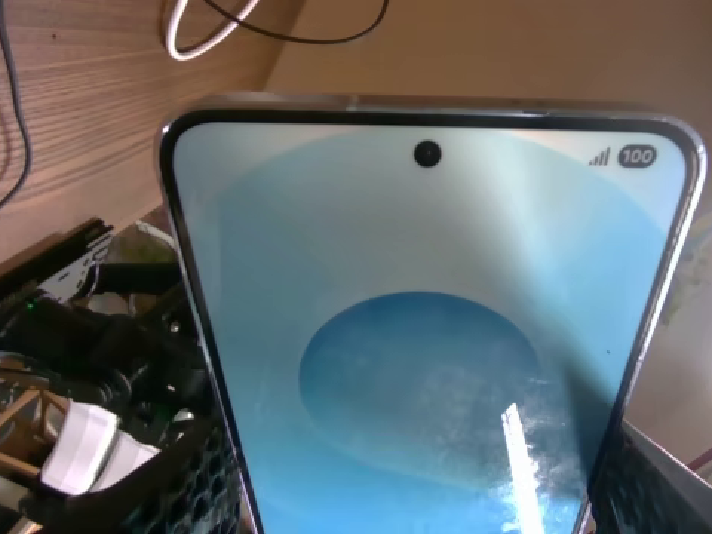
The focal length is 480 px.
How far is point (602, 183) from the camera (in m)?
0.064
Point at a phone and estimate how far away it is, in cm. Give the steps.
Pixel: (427, 249)
Endpoints: (197, 314), (655, 321)
Size in the image = sqrt((655 - 197)**2 + (321 - 314)**2) = 458 px
Real size ~ 7.0 cm
Depth = focal length * real size / size in the image = 480 * 7.0 / 458 = 7.3 cm
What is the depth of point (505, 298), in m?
0.072
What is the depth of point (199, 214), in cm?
6.7
